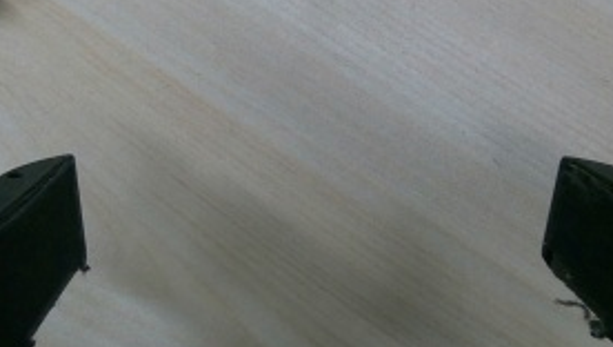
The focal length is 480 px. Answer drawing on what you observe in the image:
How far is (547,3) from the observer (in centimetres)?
13.9

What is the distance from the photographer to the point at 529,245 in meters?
0.132

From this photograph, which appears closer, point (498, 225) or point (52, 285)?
point (52, 285)

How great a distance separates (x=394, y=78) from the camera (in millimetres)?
134

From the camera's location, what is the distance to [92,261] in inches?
4.90

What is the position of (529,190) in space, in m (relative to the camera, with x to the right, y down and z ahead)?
(0.059, 0.004, 0.134)

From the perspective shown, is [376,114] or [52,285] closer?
[52,285]

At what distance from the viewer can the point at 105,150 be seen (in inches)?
5.00

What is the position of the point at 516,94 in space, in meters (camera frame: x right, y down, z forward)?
(0.057, -0.022, 0.136)

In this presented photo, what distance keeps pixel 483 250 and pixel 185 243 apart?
78 mm

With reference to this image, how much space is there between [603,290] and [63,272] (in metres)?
0.090

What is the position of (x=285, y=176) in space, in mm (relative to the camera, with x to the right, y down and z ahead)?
(-6, 1, 130)

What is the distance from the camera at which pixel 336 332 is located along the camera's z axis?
12.7 cm

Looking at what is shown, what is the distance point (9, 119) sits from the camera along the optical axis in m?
0.126

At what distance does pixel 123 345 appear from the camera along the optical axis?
0.123 meters

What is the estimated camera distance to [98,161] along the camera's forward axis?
0.127 m

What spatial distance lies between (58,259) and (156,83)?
0.064 meters

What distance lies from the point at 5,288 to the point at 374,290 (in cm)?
8.8

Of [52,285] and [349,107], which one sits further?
[349,107]

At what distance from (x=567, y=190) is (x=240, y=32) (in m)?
0.089

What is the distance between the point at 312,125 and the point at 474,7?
0.188 feet
